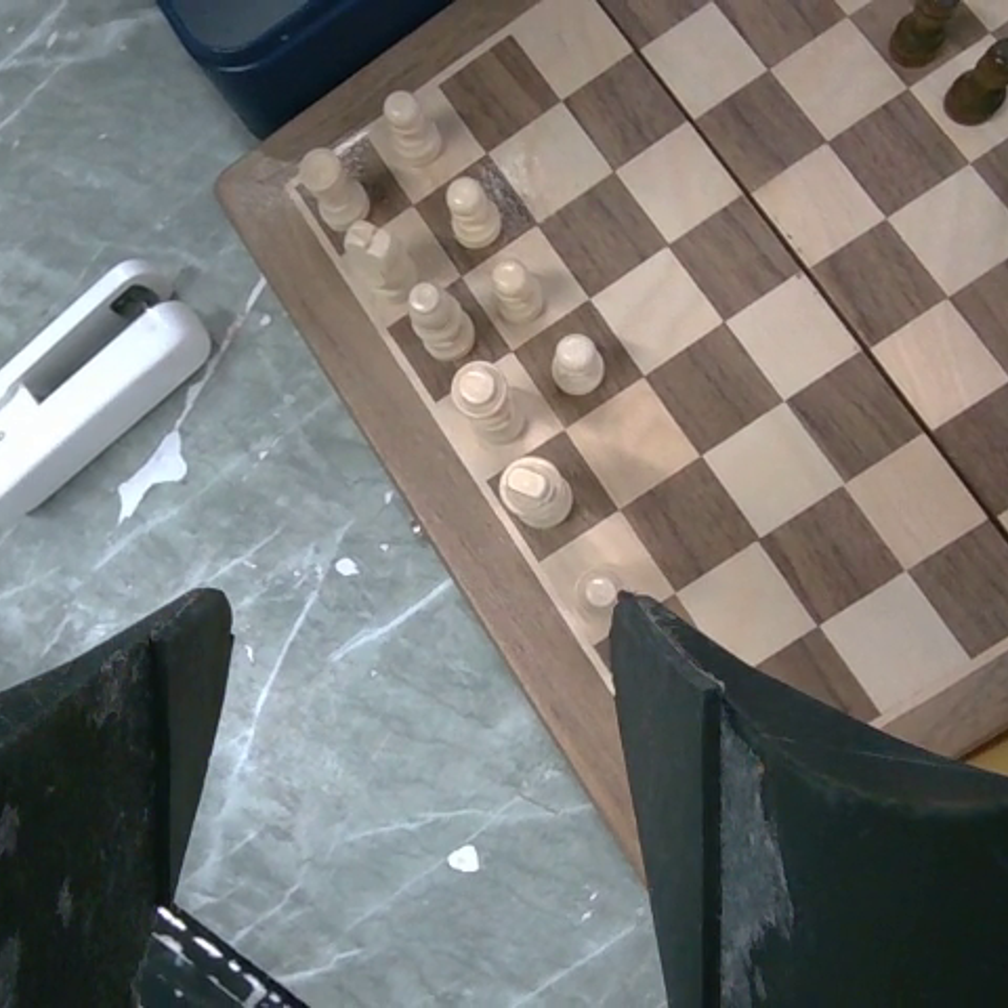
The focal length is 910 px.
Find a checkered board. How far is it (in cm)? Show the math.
Position in the image: (773, 505)
Edges: (518, 549), (832, 314)
Span in pixels = sqrt((832 - 518)**2 + (549 - 314)**2) = 392 px
True span ~ 12.1 cm
Depth = focal length * true span / span in pixels = 910 * 12.1 / 392 = 28.1 cm
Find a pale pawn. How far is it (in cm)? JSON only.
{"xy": [341, 198], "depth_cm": 29.5}
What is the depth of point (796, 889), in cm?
6.9
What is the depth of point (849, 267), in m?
0.279
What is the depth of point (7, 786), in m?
0.077
